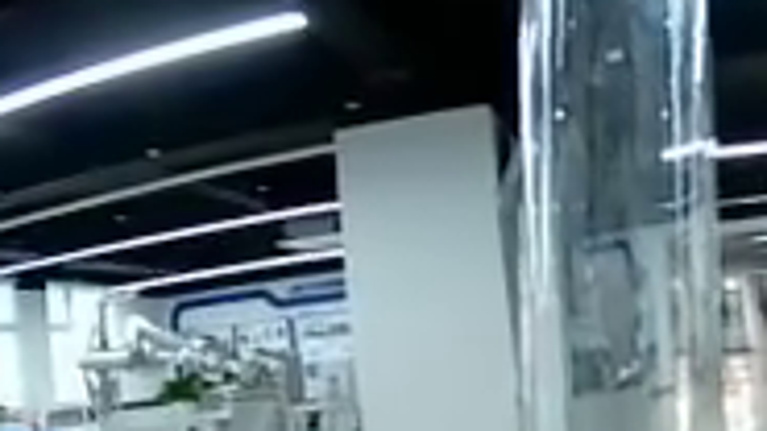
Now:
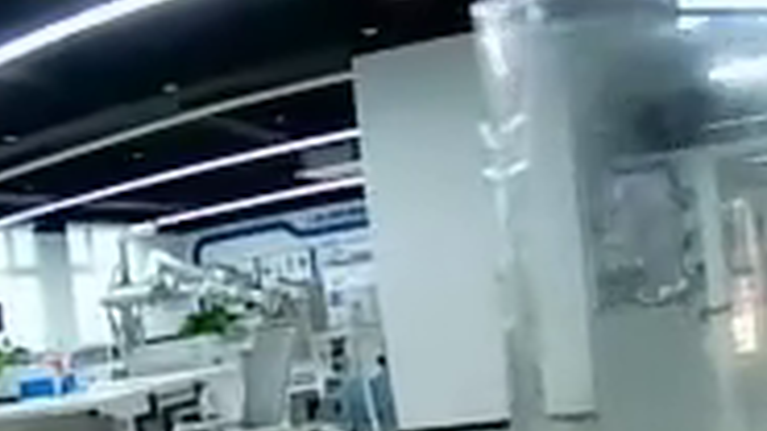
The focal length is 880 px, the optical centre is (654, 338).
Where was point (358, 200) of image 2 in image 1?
[337, 273]
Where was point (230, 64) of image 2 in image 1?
[215, 131]
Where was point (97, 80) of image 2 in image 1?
[84, 140]
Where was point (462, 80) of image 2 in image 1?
[446, 150]
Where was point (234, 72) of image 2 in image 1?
[218, 140]
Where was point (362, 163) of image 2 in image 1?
[342, 236]
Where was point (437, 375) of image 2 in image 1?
out of view
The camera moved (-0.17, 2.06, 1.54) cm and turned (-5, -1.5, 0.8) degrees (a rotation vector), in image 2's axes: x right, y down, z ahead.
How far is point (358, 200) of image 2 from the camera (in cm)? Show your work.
In image 1: (337, 273)
Lens distortion: too large to triangulate
Depth: about 510.5 cm
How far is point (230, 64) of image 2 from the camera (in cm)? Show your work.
In image 1: (215, 131)
Lens distortion: too large to triangulate
Depth: about 475.9 cm
